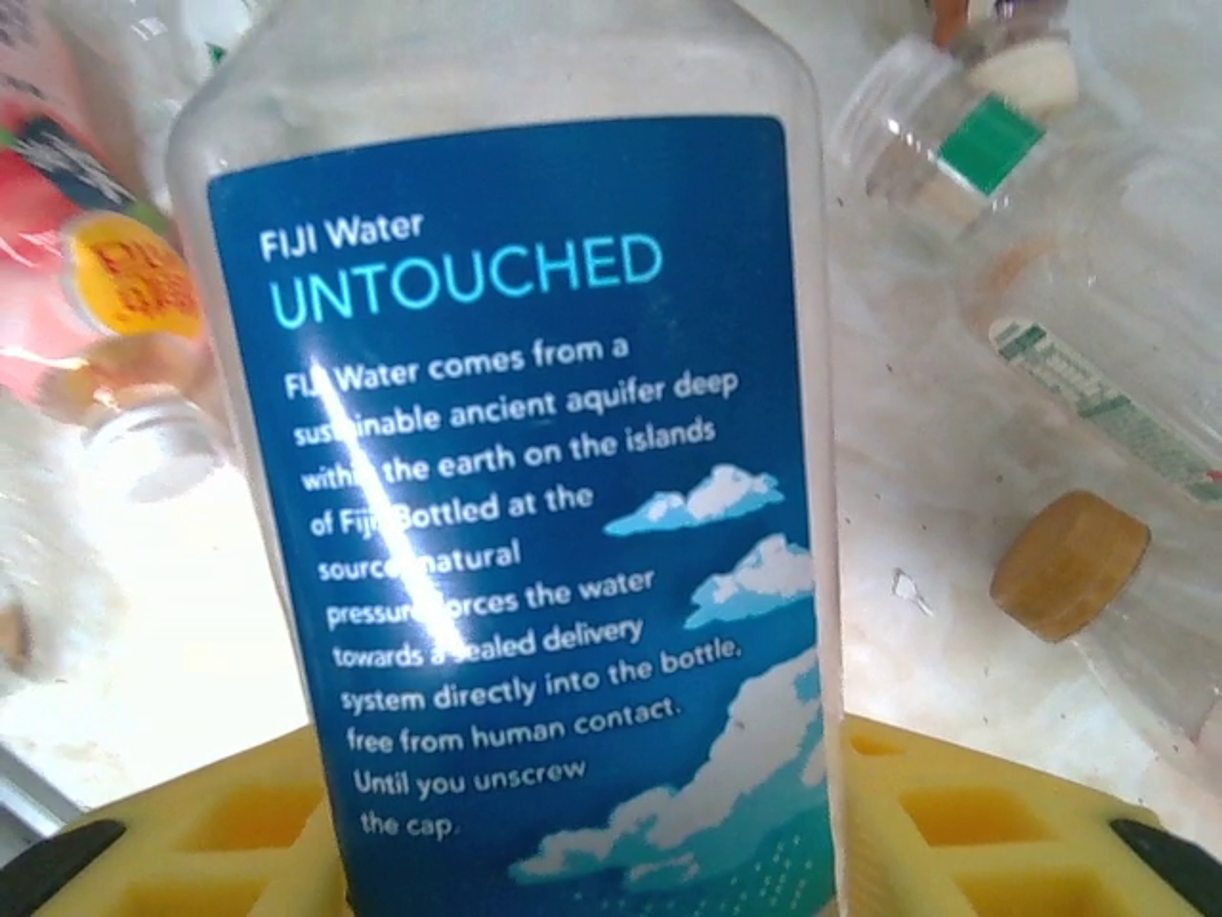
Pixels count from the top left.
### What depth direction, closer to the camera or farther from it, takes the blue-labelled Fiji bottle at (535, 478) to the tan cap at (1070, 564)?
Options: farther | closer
farther

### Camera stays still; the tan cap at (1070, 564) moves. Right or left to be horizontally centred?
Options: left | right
left

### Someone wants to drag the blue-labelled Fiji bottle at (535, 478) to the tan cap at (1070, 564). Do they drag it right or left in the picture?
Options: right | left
right

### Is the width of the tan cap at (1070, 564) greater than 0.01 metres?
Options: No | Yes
Yes

